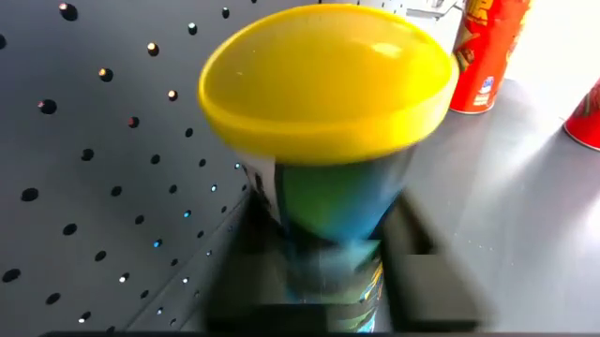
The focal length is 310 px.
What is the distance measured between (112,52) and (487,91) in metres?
0.369

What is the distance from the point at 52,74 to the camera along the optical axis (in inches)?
4.44

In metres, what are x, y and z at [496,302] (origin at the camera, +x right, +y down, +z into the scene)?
(0.140, 0.089, 0.215)

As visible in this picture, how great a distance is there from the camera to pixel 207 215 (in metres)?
0.210

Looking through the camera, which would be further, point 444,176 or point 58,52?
point 444,176

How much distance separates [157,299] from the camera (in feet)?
0.632

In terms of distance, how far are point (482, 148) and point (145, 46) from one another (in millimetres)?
328

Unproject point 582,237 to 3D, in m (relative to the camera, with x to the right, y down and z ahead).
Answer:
(0.226, 0.048, 0.243)

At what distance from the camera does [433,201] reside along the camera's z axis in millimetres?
283

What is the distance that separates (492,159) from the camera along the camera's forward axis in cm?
31.3

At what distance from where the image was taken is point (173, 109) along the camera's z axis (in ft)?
0.527

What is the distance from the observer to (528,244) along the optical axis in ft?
0.799

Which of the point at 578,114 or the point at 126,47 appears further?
the point at 578,114

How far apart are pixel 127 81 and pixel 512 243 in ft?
0.943

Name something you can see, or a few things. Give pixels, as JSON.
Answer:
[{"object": "can", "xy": [322, 111]}]

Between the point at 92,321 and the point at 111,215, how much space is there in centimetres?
5.8

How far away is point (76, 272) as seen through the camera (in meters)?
0.143

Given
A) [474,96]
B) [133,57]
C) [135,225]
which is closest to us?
[133,57]
